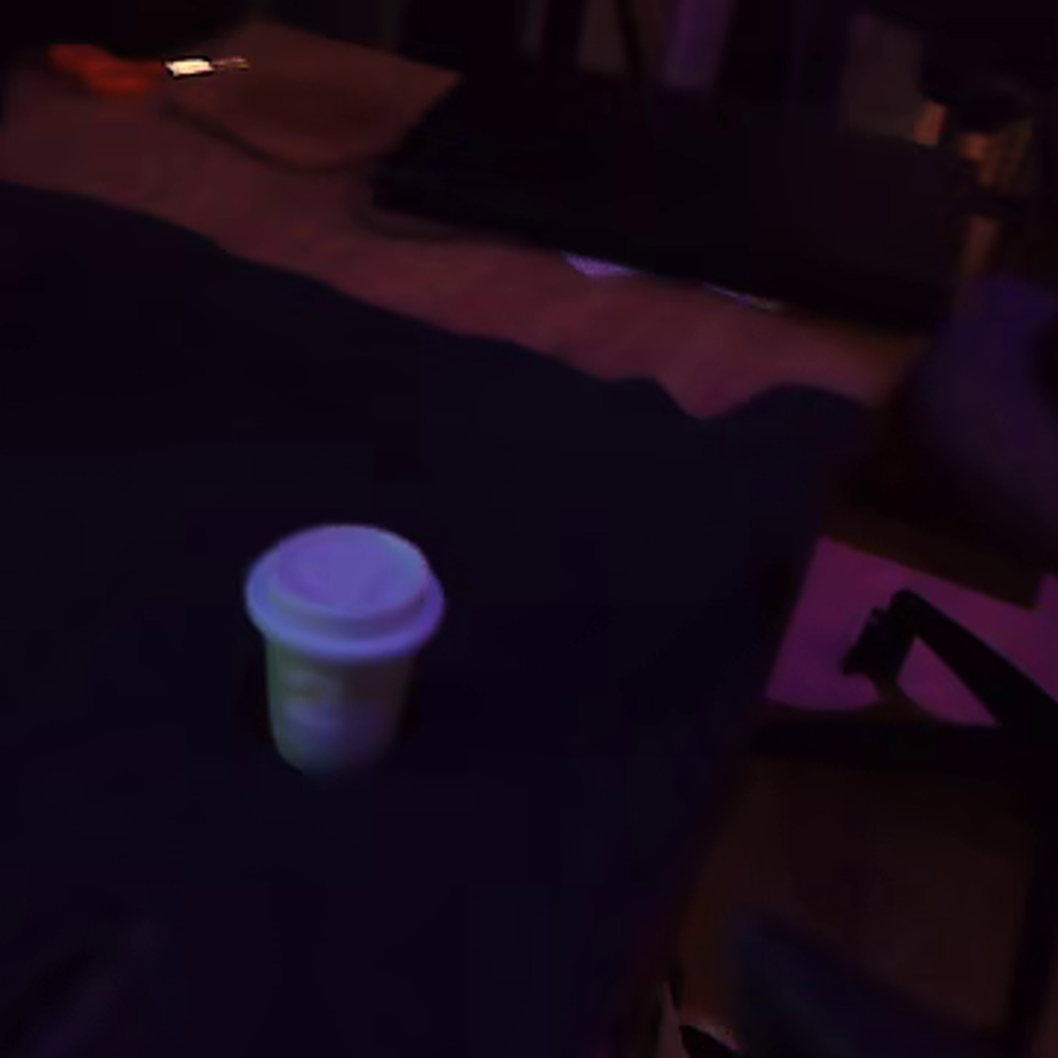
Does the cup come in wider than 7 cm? No.
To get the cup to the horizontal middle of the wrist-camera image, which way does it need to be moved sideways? Right.
